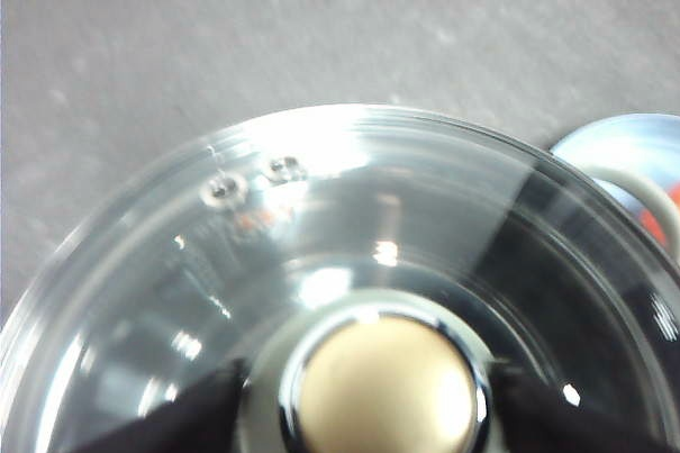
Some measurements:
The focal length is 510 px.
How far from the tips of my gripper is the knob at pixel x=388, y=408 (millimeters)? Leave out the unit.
24
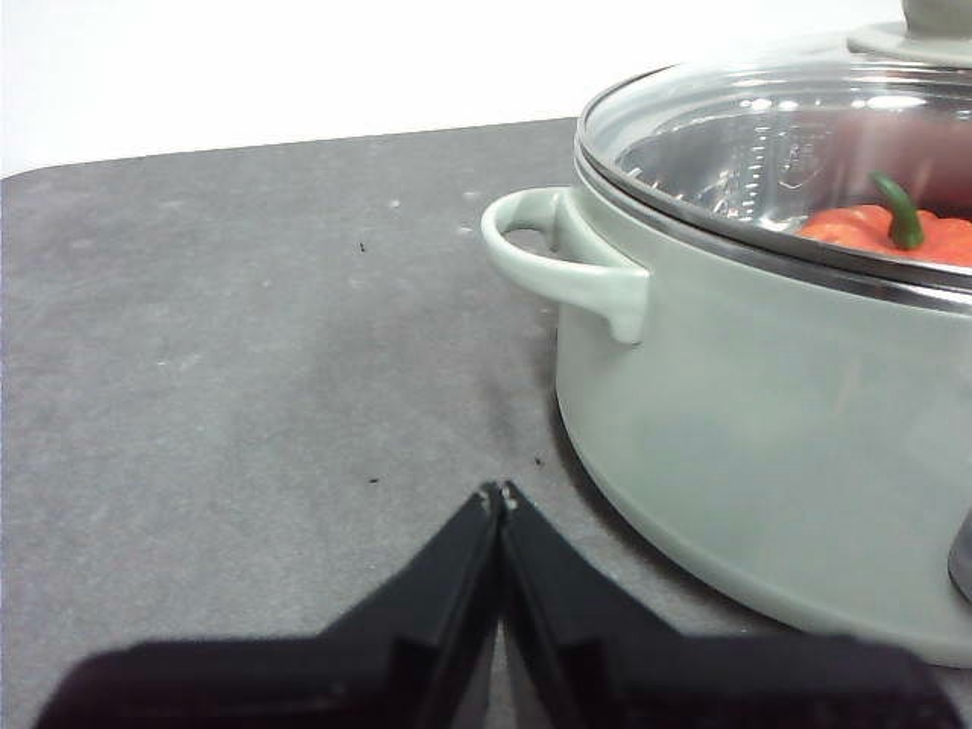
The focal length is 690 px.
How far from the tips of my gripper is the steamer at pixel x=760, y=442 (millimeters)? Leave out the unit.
90
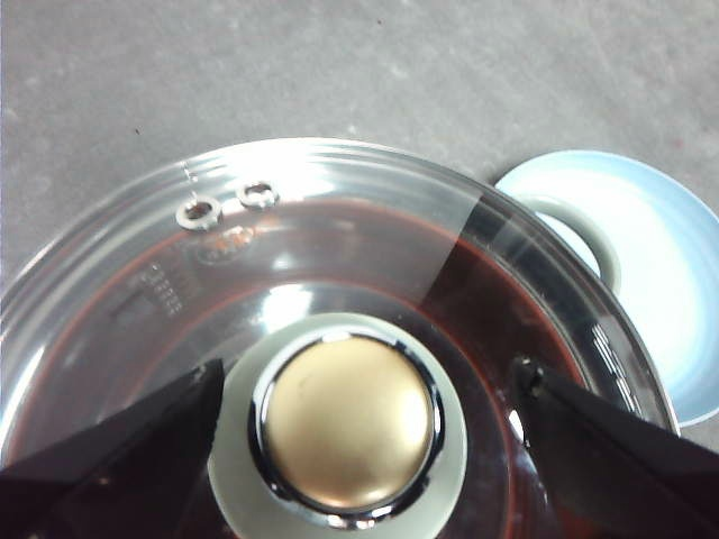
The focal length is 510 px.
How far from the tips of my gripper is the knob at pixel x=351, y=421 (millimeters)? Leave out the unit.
18
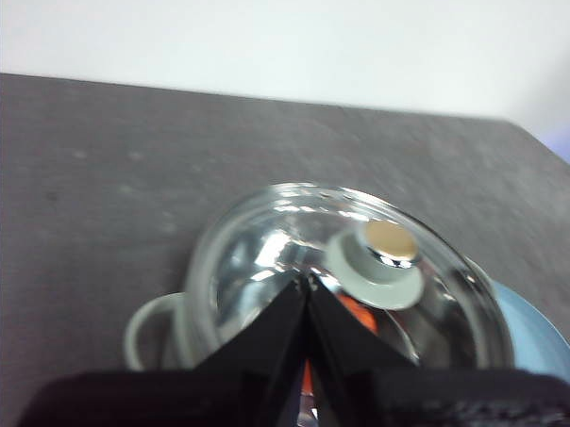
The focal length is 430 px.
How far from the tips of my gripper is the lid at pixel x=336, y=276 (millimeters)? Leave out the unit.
148
